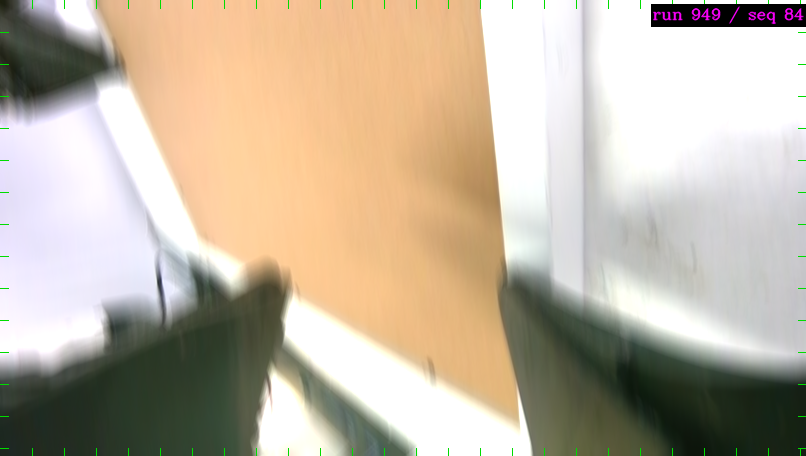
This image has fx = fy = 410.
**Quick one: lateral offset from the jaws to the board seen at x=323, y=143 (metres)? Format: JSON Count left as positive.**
{"left_m": 0.04}

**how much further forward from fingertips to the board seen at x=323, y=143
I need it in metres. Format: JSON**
{"estimate_m": 0.09}

